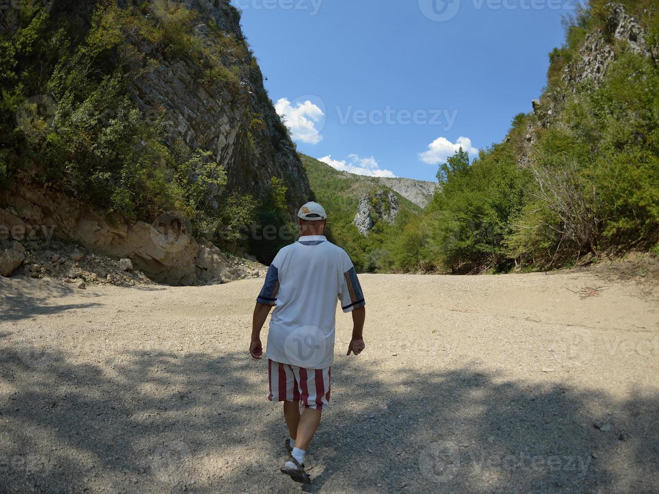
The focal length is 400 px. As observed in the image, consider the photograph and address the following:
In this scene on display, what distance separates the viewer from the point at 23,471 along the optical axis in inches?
99.9

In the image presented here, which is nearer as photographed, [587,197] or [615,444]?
[615,444]

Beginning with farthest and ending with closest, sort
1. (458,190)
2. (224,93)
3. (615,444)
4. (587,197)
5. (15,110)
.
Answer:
(458,190) > (224,93) > (587,197) > (15,110) > (615,444)

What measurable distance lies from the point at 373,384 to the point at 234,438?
64.5 inches

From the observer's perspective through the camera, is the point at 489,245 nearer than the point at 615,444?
No

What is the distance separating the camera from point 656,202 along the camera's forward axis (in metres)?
10.5

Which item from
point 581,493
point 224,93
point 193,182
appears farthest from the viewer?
point 224,93

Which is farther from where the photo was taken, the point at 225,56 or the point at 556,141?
the point at 225,56

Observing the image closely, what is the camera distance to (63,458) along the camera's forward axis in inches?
105

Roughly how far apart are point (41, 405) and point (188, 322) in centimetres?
316

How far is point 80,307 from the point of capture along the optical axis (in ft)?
24.1

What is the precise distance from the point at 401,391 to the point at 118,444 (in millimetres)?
2473

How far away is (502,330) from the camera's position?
5.90 meters

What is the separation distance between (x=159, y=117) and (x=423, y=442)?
51.8 ft

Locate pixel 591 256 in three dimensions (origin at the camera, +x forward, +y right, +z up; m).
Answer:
(12.07, 8.11, -0.29)

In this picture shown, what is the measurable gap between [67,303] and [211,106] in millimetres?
15591

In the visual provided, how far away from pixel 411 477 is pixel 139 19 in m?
21.5

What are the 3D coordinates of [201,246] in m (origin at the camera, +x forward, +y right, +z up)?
(15.33, -4.88, 0.01)

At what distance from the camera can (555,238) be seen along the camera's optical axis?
43.8 feet

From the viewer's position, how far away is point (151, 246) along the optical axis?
12.5 meters

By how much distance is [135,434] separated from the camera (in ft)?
9.87

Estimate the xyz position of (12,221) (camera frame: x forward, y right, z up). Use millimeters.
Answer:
(9954, -7770, 639)

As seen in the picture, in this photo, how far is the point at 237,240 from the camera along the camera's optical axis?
859 inches
